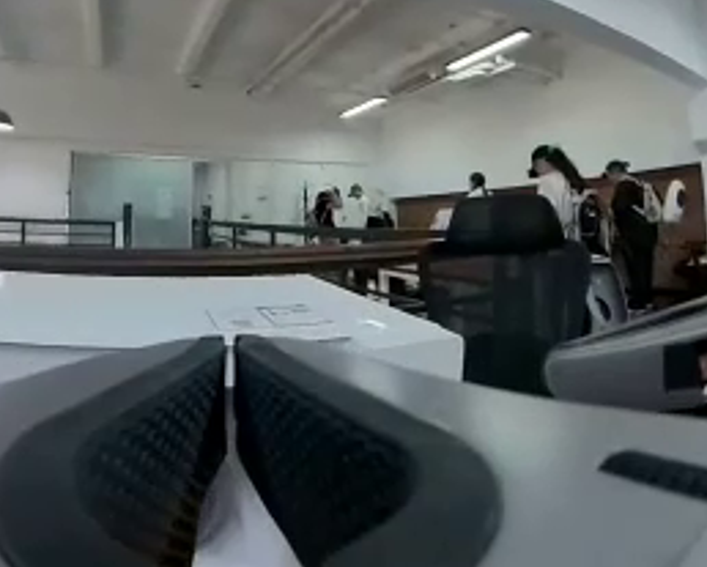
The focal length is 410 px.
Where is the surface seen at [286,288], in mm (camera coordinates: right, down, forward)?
(-75, 8, 482)

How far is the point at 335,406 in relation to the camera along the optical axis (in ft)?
0.301

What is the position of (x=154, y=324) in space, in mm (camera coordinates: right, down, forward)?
(-147, 38, 299)

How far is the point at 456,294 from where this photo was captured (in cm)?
132.0

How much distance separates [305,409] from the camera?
9.8 centimetres

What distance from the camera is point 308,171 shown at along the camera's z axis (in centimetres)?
562.6

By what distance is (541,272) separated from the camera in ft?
4.189

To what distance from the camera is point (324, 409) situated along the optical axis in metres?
0.094

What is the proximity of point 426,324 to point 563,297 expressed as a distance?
107.5 centimetres

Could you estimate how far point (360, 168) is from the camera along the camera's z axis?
593.8 centimetres

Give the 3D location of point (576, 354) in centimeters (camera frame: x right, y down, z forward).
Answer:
(11.4, 4.0, 22.1)

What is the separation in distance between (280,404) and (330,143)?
598.7 cm

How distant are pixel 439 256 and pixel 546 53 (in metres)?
4.931

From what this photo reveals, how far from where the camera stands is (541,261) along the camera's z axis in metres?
1.276

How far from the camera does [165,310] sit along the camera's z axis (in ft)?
1.112

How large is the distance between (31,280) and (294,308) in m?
0.290
